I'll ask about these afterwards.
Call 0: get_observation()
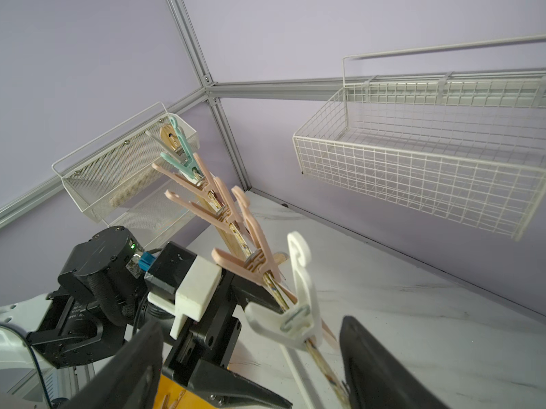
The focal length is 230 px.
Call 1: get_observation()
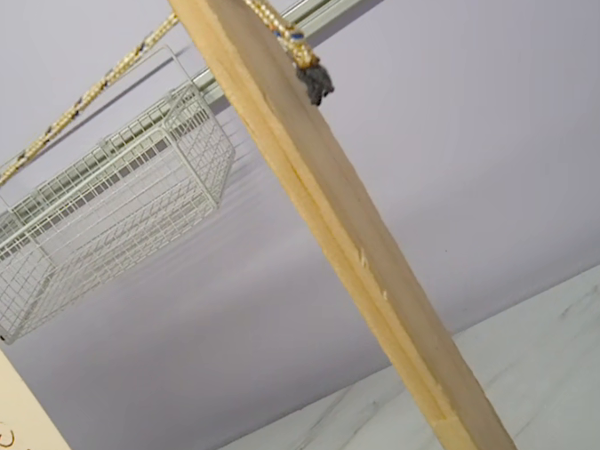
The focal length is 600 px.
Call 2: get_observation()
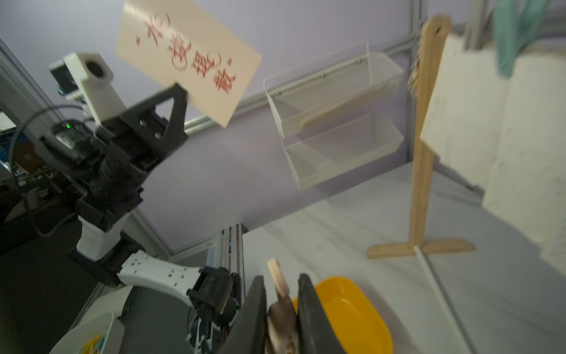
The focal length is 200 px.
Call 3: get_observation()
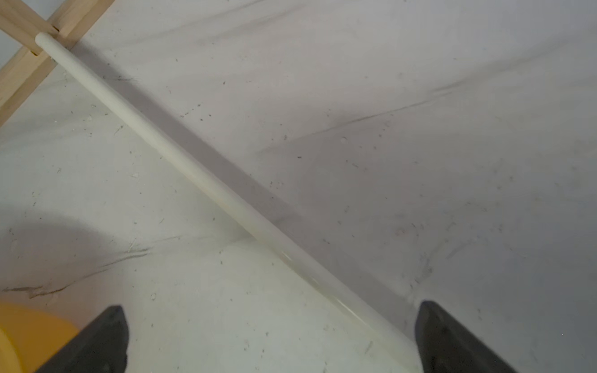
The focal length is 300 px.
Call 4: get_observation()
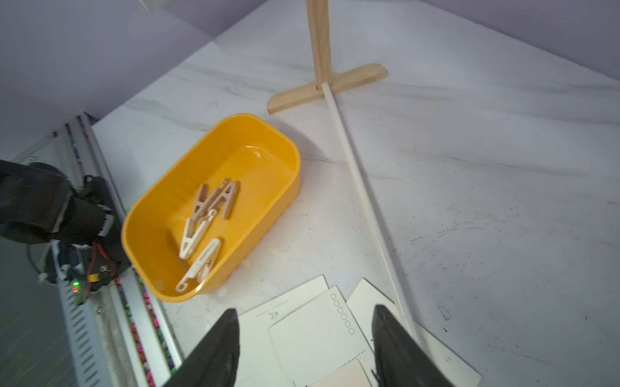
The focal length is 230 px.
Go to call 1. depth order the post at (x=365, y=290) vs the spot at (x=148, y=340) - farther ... spot at (x=148, y=340)
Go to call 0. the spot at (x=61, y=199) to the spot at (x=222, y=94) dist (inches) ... 20.4
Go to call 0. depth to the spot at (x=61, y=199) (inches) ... 21.0
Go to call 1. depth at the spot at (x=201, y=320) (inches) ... 29.4
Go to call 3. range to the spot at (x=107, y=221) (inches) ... 8.5
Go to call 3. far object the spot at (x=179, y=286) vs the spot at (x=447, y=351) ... spot at (x=179, y=286)
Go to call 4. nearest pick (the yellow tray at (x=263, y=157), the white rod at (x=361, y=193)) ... white rod
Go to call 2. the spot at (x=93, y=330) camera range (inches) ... 21.4
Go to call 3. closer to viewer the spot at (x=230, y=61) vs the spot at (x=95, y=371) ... spot at (x=95, y=371)
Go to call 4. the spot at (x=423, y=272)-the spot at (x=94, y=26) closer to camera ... spot at (x=423, y=272)
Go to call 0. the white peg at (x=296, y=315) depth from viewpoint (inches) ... 4.8
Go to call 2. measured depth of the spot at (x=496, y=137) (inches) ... 7.4
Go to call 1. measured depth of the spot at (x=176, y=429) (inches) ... 31.9
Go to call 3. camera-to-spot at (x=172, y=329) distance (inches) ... 7.9
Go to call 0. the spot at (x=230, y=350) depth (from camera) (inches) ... 9.3
